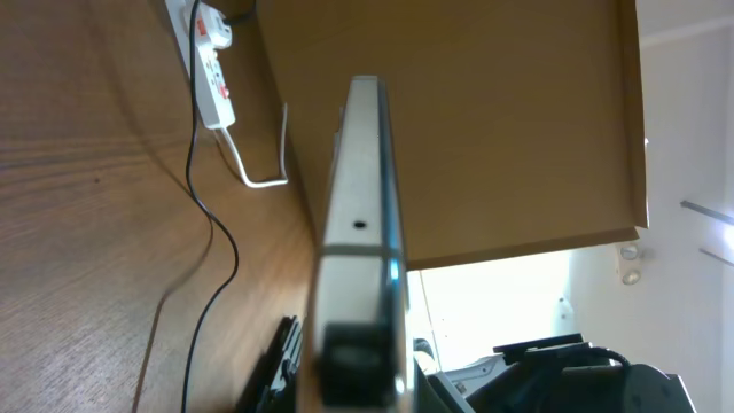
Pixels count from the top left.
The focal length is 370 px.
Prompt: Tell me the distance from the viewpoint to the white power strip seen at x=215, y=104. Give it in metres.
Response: 0.503 meters

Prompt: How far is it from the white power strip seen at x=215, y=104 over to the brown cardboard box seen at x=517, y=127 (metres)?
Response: 0.647 meters

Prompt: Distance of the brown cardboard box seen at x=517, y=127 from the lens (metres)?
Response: 0.844 meters

